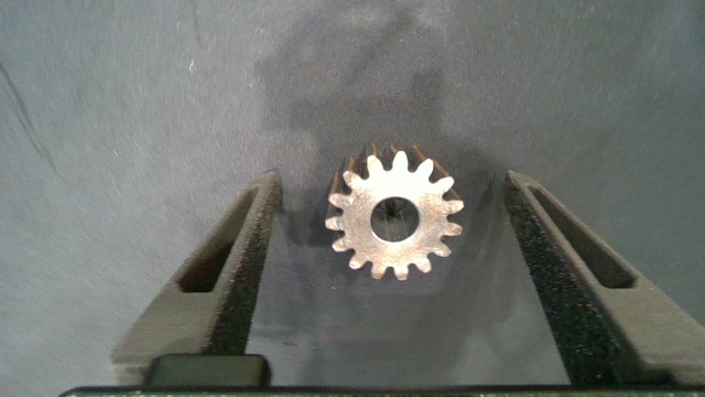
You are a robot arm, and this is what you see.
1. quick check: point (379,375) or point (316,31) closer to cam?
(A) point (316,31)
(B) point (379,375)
(A)
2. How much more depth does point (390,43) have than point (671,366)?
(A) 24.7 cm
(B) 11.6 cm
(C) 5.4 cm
(C)
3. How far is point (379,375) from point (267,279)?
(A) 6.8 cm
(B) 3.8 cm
(A)
